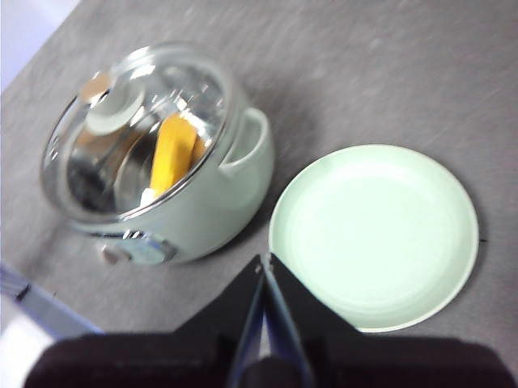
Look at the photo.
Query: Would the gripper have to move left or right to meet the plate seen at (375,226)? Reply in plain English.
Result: To center on the plate seen at (375,226), the arm must translate right.
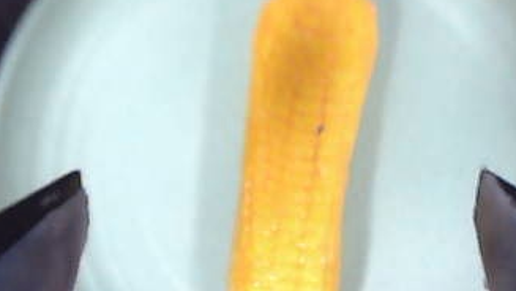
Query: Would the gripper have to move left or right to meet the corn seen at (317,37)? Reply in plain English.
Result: To center on the corn seen at (317,37), the arm must translate right.
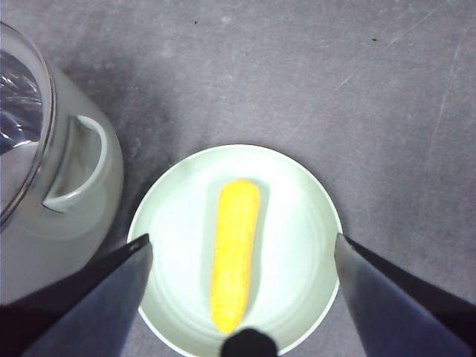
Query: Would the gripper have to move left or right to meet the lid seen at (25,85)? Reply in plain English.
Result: To center on the lid seen at (25,85), the arm must translate left.
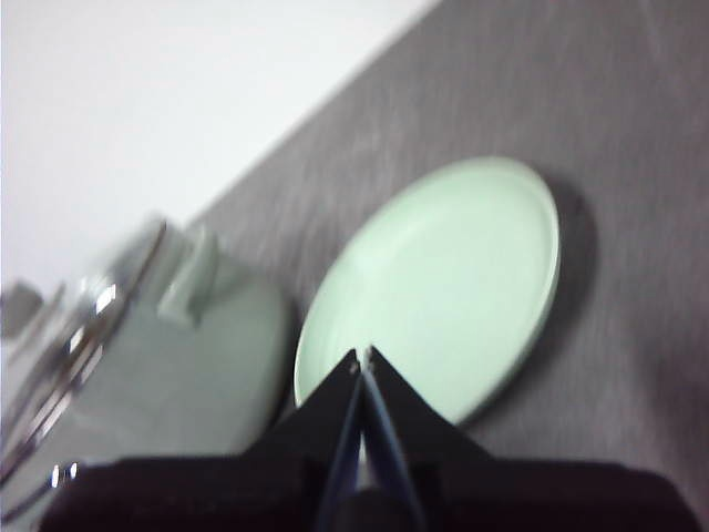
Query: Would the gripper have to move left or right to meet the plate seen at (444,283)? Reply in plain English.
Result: To center on the plate seen at (444,283), the arm must translate right.
